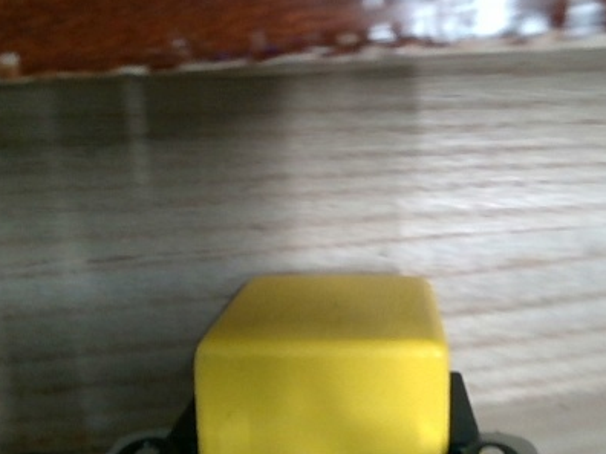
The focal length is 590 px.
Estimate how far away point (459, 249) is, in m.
0.177
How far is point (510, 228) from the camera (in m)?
0.178
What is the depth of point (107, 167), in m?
0.159
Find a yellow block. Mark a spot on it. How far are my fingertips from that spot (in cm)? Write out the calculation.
Where the fingertips would meet: pixel (339, 404), depth: about 16.4 cm
Yellow block: pixel (322, 370), depth: about 11.8 cm
Ahead = object depth - fingertip depth = 11.8 - 16.4 = -4.6 cm
Right of the fingertips: about -0.1 cm
Down from the fingertips: about -2.3 cm
Distance = sqrt(ahead^2 + right^2 + down^2) = sqrt((-4.6)^2 + (-0.1)^2 + (-2.3)^2) = 5.1 cm
